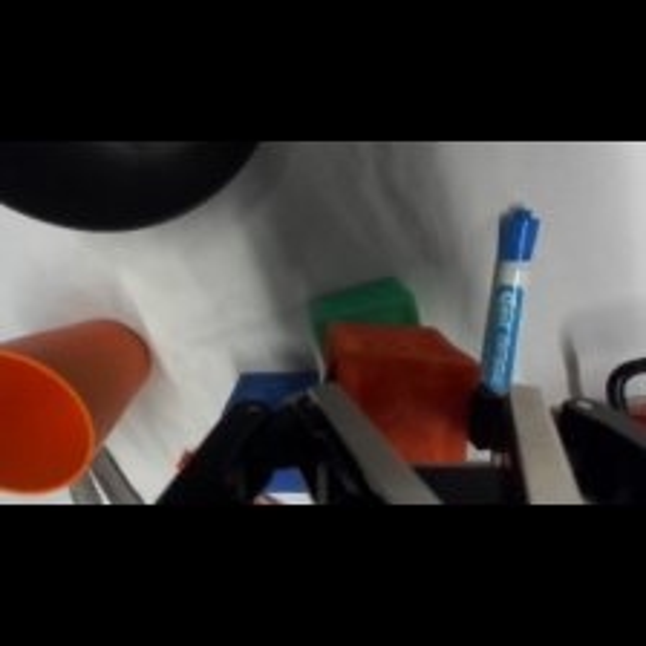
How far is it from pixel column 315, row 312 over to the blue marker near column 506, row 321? 4.7 in
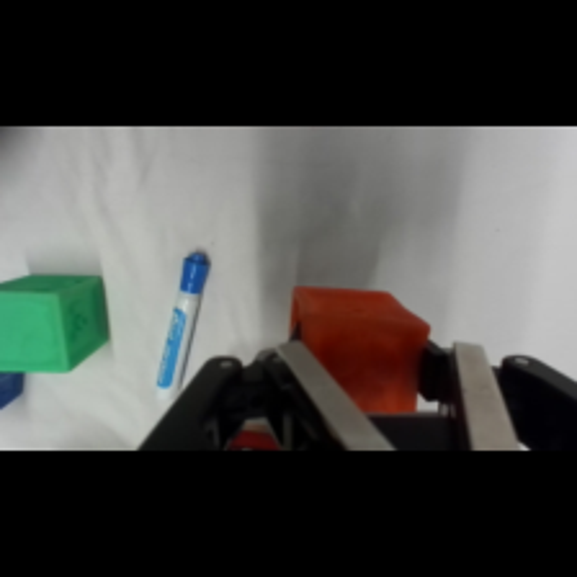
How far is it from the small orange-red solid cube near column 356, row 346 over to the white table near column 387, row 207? 5.8 in
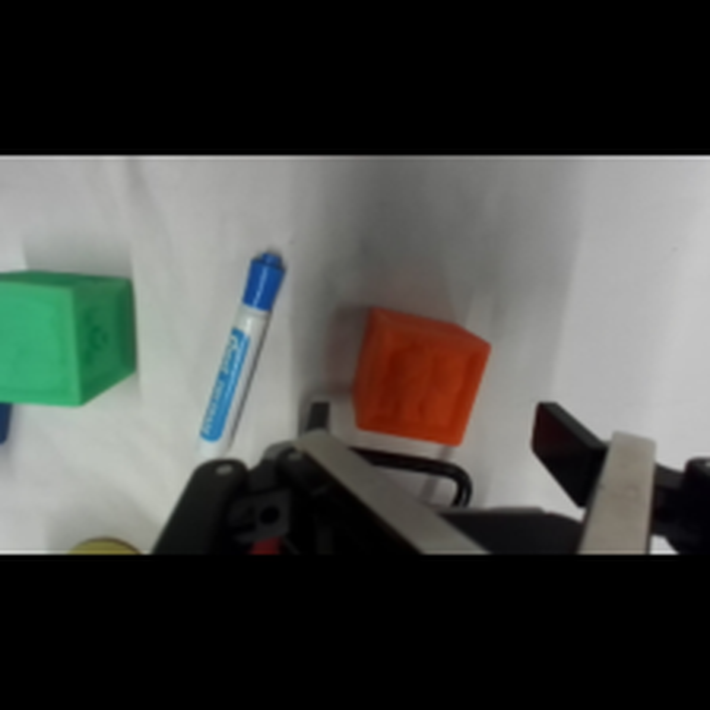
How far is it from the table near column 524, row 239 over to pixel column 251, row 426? 7.6 in
